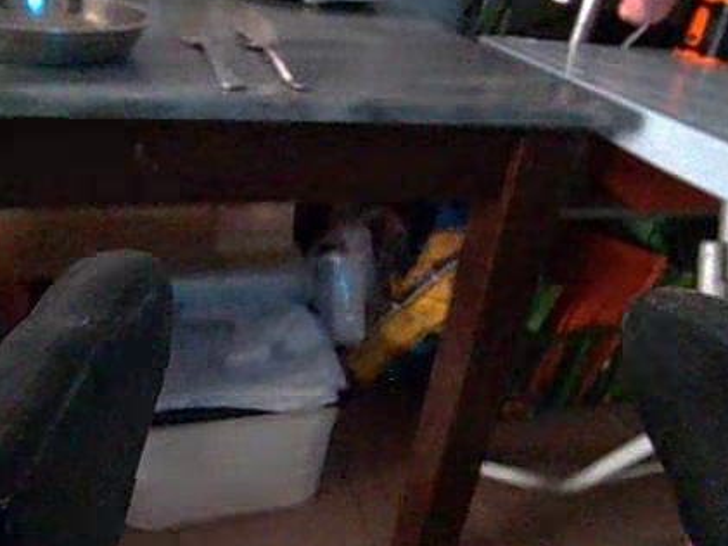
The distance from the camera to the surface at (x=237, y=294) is 41.9 in.
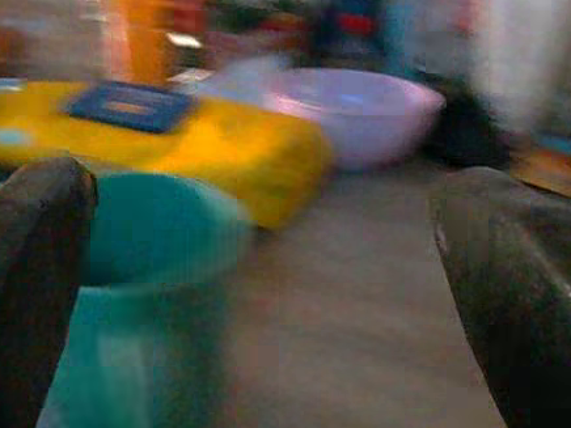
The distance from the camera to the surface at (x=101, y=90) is 15.0 in.
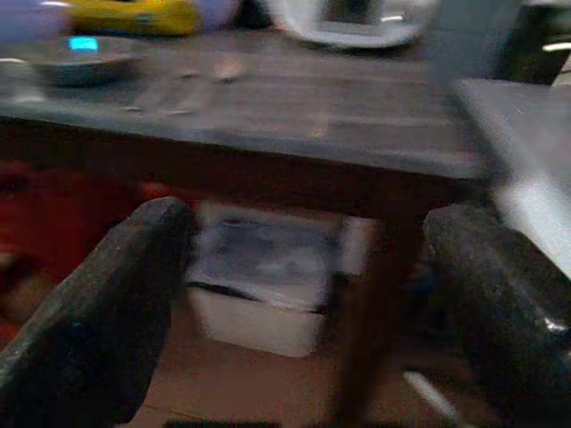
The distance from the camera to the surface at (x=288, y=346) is 35.8 in.
